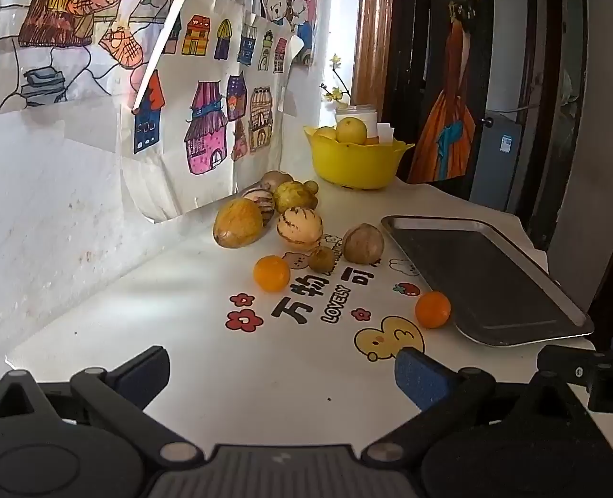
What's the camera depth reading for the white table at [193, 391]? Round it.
8in.
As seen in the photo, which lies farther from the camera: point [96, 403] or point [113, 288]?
Point [113, 288].
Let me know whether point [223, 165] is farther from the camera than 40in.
No.
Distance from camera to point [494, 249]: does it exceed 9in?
Yes.
